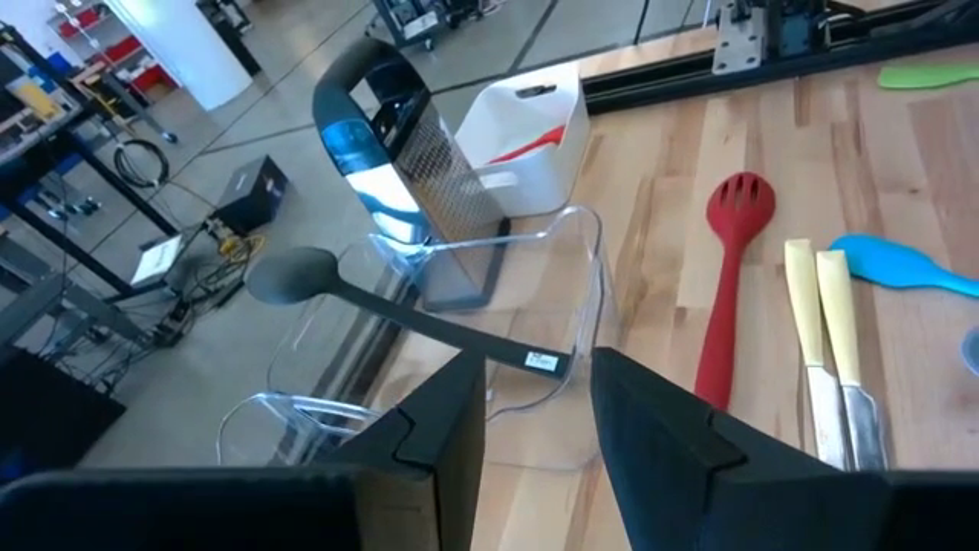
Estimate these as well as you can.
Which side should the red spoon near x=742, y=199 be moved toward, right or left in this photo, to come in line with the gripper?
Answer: left
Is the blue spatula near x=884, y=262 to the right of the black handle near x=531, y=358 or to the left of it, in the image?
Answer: right
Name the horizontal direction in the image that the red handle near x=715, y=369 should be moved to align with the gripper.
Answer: left
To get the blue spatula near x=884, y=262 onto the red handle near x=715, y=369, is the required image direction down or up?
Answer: down
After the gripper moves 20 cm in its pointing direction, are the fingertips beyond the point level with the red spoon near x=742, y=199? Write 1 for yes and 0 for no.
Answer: 0
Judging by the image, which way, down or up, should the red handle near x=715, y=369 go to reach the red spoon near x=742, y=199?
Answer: up
